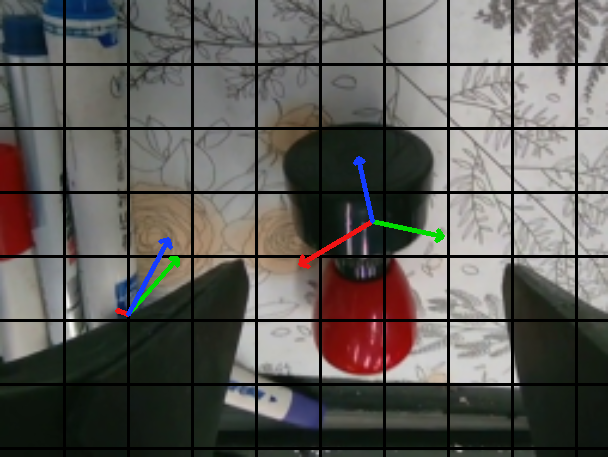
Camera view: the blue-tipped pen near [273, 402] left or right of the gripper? left
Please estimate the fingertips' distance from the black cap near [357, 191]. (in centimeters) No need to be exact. 3 cm
